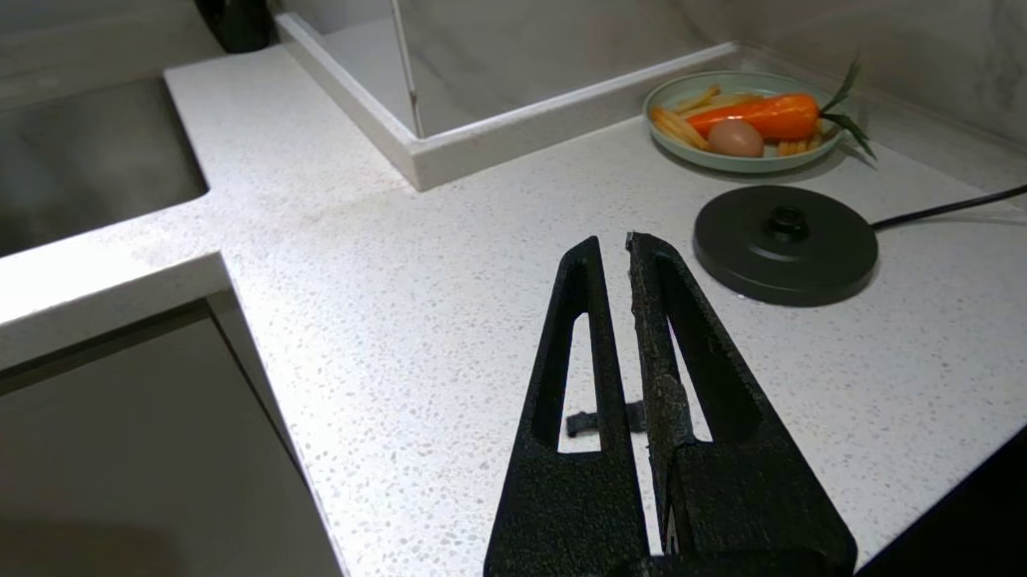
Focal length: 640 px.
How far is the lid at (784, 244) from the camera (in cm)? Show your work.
True span: about 13.7 cm
Opposite edges: (694, 232), (876, 258)
Apparent span = sqrt((876 - 694)^2 + (258 - 232)^2) = 184 px
Depth = focal length * true span / apparent span = 640 * 13.7 / 184 = 47.7 cm
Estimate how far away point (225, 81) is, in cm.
82.3
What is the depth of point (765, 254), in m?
0.485
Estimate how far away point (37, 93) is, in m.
0.826
